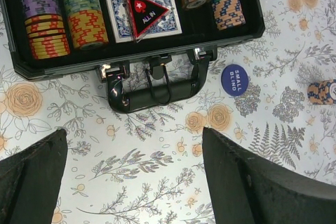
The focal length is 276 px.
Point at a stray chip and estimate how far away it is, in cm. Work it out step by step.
Location: (325, 92)
Opposite edges: (324, 80), (327, 104)
Apparent size = √((327 - 324)² + (104 - 80)²) = 24 px
True size ≈ 3.9 cm
Depth = focal length × true size / apparent size = 276 × 3.9 / 24 = 44.8 cm
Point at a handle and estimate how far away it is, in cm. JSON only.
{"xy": [142, 99], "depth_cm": 33.4}
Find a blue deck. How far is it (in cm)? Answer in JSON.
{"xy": [170, 24], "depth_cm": 34.8}
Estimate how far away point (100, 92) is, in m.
0.339
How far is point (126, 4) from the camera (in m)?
0.327
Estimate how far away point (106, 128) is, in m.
0.339
